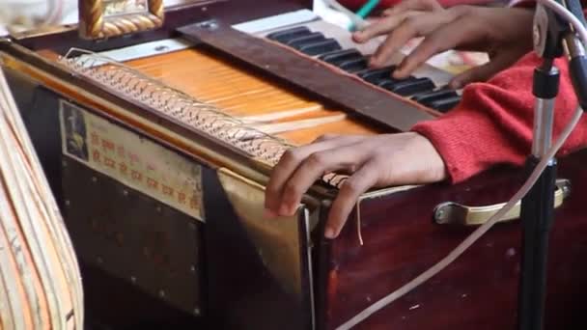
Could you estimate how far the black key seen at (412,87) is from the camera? 196.5 centimetres
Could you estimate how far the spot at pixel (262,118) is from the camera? 188.6 centimetres
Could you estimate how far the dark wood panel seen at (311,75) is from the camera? 197.7 centimetres
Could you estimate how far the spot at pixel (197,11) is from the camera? 213.9 centimetres
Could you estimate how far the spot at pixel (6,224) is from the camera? 149.5 centimetres
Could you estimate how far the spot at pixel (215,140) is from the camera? 178.2 centimetres
